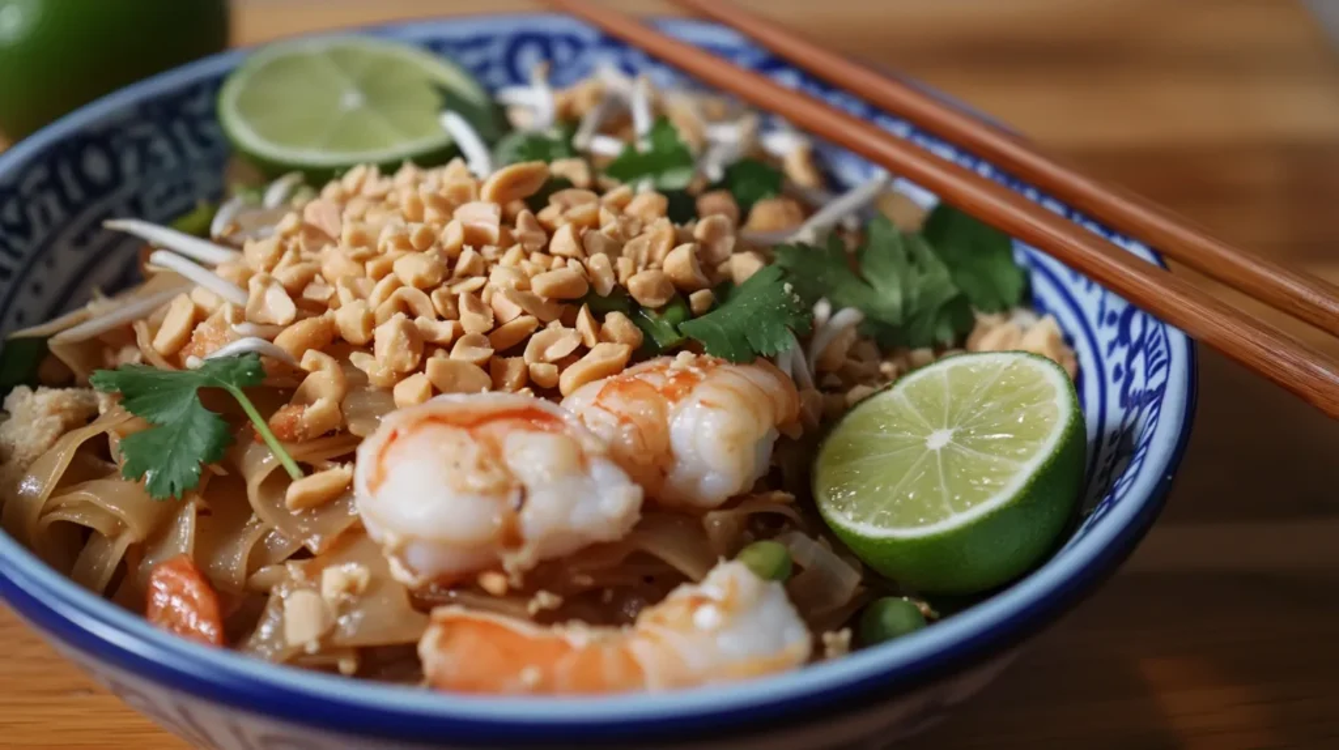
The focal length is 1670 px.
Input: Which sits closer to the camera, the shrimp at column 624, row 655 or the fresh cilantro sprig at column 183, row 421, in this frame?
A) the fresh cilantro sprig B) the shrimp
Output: B) the shrimp
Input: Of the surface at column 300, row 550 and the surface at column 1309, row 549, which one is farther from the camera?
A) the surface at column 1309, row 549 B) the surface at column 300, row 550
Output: A) the surface at column 1309, row 549
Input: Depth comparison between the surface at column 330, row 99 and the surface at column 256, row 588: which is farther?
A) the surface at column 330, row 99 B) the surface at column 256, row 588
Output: A) the surface at column 330, row 99
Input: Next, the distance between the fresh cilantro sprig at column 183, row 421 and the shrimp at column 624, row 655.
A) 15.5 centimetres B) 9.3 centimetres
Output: B) 9.3 centimetres
